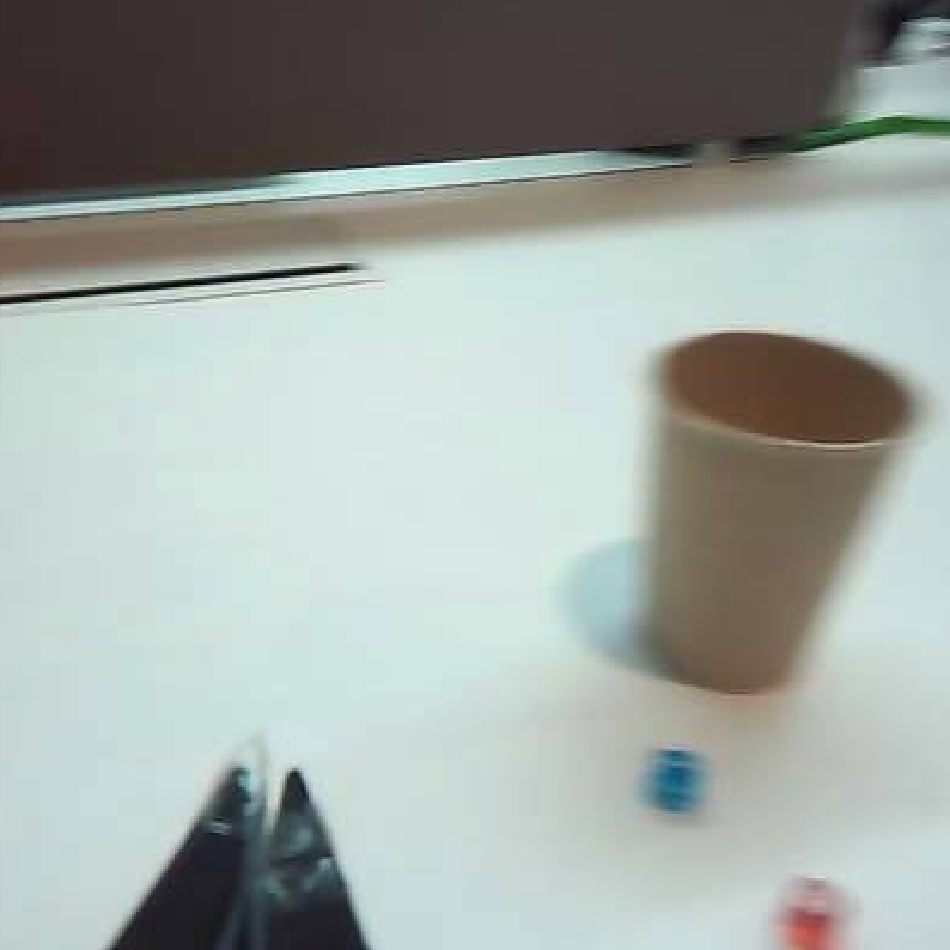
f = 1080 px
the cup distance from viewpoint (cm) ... 29.2
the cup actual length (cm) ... 10.8
